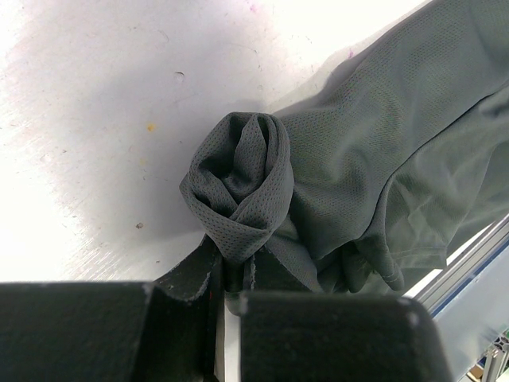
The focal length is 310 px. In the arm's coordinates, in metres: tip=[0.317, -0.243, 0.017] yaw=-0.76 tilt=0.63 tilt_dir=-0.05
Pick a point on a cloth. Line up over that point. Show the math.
Cloth: at (361, 187)
Spot straight below the gripper: (233, 221)
Error right in the picture ≈ 0.068 m
Error up in the picture ≈ 0.011 m
Picture right, in the arm's axes = (cos(yaw), sin(yaw)) = (cos(-0.76), sin(-0.76)) = (0.725, -0.689)
Picture up, in the arm's axes = (-sin(yaw), cos(yaw)) = (0.689, 0.725)
Move = error right × picture right + error up × picture up = 0.068 × (0.725, -0.689) + 0.011 × (0.689, 0.725) = (0.057, -0.039) m
Goal = tip + move = (0.317, -0.243) + (0.057, -0.039) = (0.374, -0.282) m
Distance to move = √(0.057² + (-0.039)²) = 0.069 m
Lined up already (within 0.02 m)? 0.069 ≥ 0.02, so no
